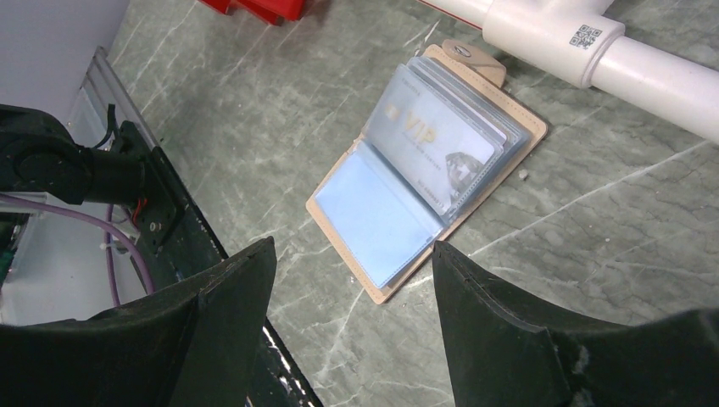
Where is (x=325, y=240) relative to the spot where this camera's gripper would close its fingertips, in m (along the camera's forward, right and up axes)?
(0.148, -0.027, -0.012)

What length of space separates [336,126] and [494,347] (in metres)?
0.249

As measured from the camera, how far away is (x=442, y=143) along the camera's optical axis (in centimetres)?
22.8

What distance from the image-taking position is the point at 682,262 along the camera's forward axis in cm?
17.5

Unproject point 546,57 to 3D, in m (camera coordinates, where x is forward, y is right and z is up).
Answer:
(0.193, 0.095, 0.077)

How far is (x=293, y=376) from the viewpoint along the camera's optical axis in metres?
0.300

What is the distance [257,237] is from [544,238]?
0.243 m

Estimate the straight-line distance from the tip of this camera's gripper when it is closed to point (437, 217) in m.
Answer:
0.097

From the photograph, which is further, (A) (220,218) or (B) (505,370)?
(A) (220,218)

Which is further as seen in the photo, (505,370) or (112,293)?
(112,293)

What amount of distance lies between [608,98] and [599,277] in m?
0.097

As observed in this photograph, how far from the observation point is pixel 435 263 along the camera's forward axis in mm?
140

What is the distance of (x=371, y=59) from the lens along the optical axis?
289 mm

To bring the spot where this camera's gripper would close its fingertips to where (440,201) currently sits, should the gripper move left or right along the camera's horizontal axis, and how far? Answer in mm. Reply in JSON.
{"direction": "right", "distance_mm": 52}

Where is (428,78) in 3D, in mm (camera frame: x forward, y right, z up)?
(238, 40, 80)

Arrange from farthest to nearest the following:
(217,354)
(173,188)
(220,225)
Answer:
(173,188) > (220,225) > (217,354)

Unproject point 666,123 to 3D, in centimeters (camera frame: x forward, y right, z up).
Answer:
(18.3, 15.2, 4.0)

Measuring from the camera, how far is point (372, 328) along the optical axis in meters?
0.265

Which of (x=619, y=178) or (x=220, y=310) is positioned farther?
(x=619, y=178)

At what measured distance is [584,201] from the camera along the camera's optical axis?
7.87 inches

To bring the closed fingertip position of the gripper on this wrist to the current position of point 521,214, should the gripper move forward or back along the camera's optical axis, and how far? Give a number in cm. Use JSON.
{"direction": "forward", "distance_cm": 6.8}

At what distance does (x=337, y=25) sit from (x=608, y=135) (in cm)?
22.5

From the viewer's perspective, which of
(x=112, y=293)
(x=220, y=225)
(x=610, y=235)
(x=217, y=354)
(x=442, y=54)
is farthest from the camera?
(x=112, y=293)

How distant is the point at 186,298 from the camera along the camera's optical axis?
8.5cm

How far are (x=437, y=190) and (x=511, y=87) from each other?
0.079 m

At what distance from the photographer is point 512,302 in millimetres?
83

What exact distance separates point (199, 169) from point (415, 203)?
0.892 feet
